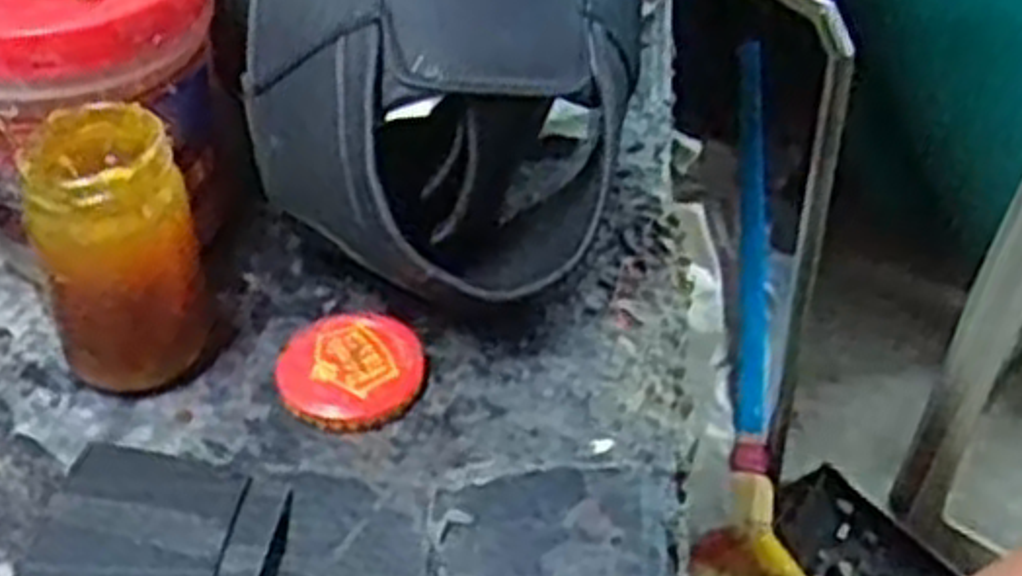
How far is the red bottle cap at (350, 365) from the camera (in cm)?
54.5
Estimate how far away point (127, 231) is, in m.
0.506
